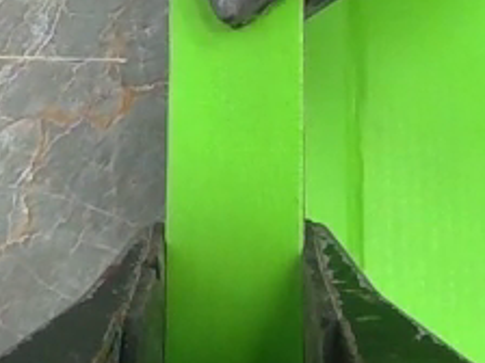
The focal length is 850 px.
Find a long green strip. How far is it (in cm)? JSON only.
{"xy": [237, 212], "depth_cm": 13.3}
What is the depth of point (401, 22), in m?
0.232
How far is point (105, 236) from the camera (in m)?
0.248
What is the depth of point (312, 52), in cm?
22.9
